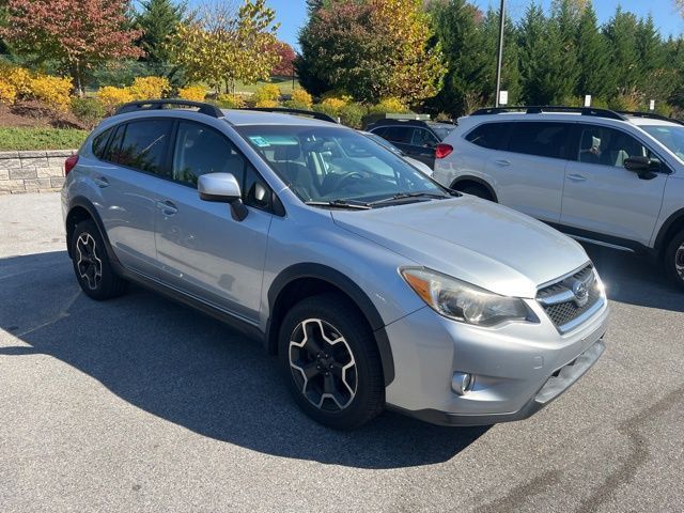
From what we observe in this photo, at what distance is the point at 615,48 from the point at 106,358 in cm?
3818

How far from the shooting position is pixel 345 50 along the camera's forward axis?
23578 mm

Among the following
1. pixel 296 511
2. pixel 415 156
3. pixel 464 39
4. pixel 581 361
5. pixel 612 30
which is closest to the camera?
pixel 296 511

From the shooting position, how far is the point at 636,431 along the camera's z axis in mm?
3383

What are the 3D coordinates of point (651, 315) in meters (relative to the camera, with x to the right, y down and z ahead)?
(2.77, 0.53, 5.38)

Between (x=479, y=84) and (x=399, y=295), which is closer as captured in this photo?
(x=399, y=295)

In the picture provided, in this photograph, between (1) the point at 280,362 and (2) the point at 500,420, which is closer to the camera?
(2) the point at 500,420

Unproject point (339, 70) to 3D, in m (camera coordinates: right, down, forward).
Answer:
(-0.10, -7.32, 23.56)

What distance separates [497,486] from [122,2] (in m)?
17.8

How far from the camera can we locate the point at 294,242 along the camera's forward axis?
3.35 m

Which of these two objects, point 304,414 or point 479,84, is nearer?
point 304,414

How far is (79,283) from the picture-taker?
5594 mm

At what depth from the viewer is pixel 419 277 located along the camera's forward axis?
9.44 ft

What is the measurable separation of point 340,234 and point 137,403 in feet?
5.29

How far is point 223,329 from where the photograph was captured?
187 inches

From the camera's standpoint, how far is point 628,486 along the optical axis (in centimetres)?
288

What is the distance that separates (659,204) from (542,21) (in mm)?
30356

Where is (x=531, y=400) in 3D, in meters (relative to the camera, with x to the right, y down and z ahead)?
(0.92, 0.70, 2.91)

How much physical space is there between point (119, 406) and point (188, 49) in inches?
747

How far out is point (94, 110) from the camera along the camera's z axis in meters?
14.7

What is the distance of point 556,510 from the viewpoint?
107 inches

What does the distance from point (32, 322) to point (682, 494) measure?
15.2ft

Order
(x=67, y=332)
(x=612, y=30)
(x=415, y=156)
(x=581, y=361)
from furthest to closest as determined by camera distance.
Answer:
(x=612, y=30)
(x=415, y=156)
(x=67, y=332)
(x=581, y=361)
